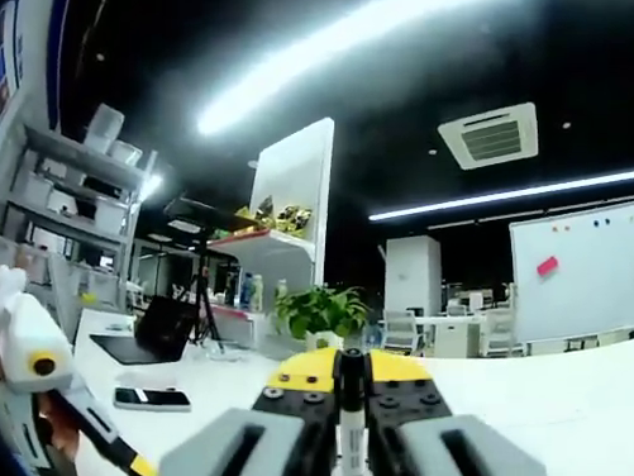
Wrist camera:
The spot at pixel (318, 42) further away than the spot at pixel (252, 138)?
Options: No | Yes
No
Depth to the spot at pixel (280, 169), please.
Options: 5.7 feet | 8.9 feet | 14.1 feet | 3.6 feet
5.7 feet
The spot at pixel (423, 228) is how far from the camera?
Options: 16.8 feet | 4.4 feet | 8.6 feet | 2.3 feet
16.8 feet
Estimate, in the real 3D scene, the distance from the spot at pixel (252, 138) to the spot at pixel (544, 224).
Options: 1.7 feet | 9.5 feet | 5.4 feet | 3.0 feet
9.5 feet
What is the true 3D distance from the spot at pixel (280, 169) to the spot at pixel (423, 228)?
Options: 22.7 feet | 8.3 feet | 13.7 feet | 37.5 feet
13.7 feet
Compute the depth of the spot at pixel (559, 356) in camera coordinates.
Options: 1.1 feet | 0.4 feet | 0.7 feet | 1.9 feet
1.9 feet
Say the depth of the spot at pixel (415, 72).
Options: 1.0 feet | 5.6 feet | 3.1 feet | 1.7 feet
5.6 feet
Work out how far the spot at pixel (318, 42) is from the spot at pixel (415, 72).
Options: 2.7 feet | 1.6 feet
2.7 feet
